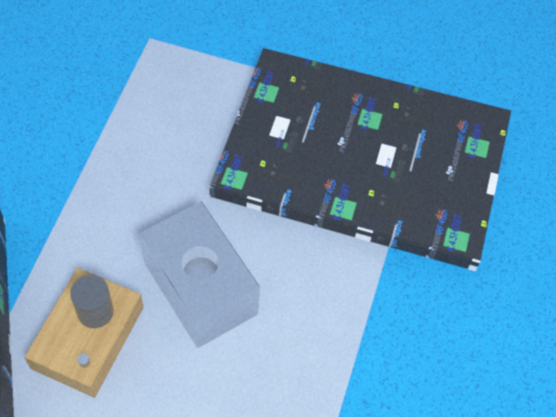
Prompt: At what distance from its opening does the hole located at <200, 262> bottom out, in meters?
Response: 0.016 m

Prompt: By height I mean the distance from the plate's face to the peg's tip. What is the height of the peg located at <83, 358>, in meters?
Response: 0.006 m

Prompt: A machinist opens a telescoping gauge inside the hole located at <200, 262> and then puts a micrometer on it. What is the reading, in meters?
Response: 0.023 m

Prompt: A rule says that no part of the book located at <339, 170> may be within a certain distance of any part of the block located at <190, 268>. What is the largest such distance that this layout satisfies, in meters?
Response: 0.028 m

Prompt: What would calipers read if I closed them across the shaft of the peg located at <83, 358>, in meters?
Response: 0.007 m

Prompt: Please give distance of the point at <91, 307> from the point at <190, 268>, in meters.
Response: 0.073 m

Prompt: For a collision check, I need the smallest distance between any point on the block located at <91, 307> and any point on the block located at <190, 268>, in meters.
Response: 0.016 m

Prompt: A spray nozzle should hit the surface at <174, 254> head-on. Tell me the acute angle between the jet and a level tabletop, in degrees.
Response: 90°

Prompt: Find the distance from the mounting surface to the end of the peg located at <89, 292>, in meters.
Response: 0.029 m

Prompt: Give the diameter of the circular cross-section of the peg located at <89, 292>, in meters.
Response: 0.023 m

